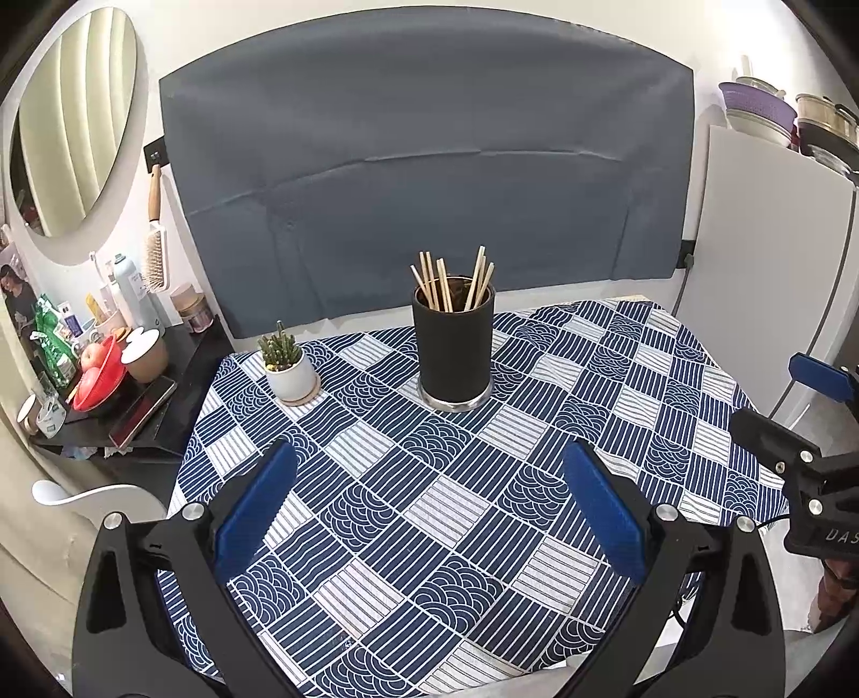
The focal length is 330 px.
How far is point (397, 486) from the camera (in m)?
0.385
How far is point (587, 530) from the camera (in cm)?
31.0
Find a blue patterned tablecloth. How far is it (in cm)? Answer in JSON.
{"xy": [483, 483], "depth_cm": 38.0}
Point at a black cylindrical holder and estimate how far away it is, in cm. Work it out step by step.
Position in the image: (454, 349)
Endpoints: (417, 350), (491, 348)
Apparent size = √((491 - 417)² + (350 - 348)²) = 74 px
Physical size ≈ 9.9 cm
Distance from the camera = focal length × physical size / apparent size = 330 × 9.9 / 74 = 44.1 cm
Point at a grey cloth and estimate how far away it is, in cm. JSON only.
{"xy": [429, 177], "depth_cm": 54.1}
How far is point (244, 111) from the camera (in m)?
0.400
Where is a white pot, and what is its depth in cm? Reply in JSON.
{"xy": [286, 365], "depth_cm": 47.9}
